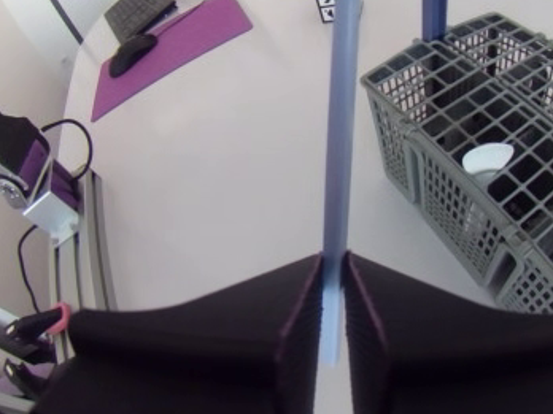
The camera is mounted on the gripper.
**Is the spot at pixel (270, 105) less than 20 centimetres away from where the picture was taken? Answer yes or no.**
no

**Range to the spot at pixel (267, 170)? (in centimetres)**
It's about 38.9 centimetres away.

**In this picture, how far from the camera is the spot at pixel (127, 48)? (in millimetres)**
653 millimetres, roughly.

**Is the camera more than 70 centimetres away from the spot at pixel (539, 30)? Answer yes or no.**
no

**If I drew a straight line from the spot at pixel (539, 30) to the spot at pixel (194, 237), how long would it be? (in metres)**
Close to 0.520 metres.

